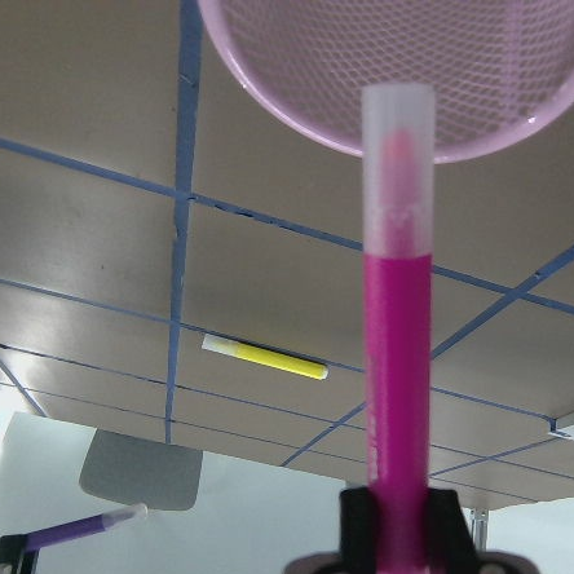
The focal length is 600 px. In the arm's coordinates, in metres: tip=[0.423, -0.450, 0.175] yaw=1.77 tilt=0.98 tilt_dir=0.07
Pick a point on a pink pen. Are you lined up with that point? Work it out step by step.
Pink pen: at (397, 389)
Spot straight below the gripper: (463, 46)
Gap right in the image ≈ -0.005 m
Gap up in the image ≈ 0.043 m (measured in the arm's xy plane; from this camera angle, the point appears below the landing spot)
Image right, in the arm's axes = (cos(yaw), sin(yaw)) = (cos(1.77), sin(1.77)) = (-0.198, 0.980)
Image up, in the arm's axes = (-sin(yaw), cos(yaw)) = (-0.980, -0.198)
Move = gap right * image right + gap up * image up = -0.005 * (-0.198, 0.980) + 0.043 * (-0.980, -0.198) = (-0.041, -0.013) m
Goal = tip + move = (0.423, -0.450) + (-0.041, -0.013) = (0.382, -0.463) m
Distance to move = sqrt((-0.041)^2 + (-0.013)^2) = 0.043 m
Lined up (within 0.02 m)? 0.043 >= 0.02, so no
